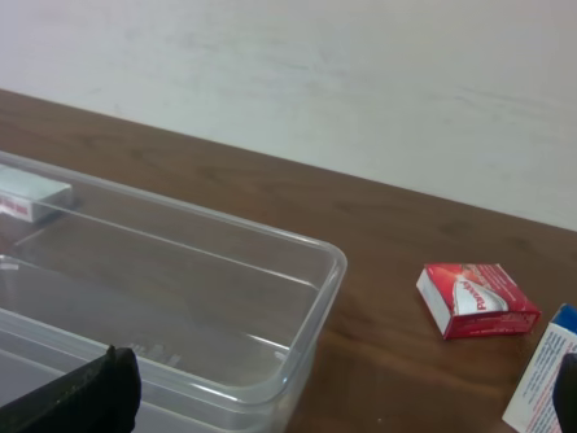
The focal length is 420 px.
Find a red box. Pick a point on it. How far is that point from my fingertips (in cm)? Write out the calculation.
Where the fingertips would meet: pixel (345, 386), depth ≈ 9.5 cm
Red box: pixel (477, 304), depth ≈ 35.0 cm
Forward = object depth - fingertip depth = 35.0 - 9.5 = 25.5 cm
Right of the fingertips ≈ 11.0 cm
Down from the fingertips ≈ 2.5 cm
Distance = √(forward² + right² + down²) = √(25.5² + 11.0² + 2.5²) = 27.9 cm
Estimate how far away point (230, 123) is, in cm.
63.2
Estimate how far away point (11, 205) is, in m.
0.318
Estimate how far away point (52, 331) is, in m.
0.197
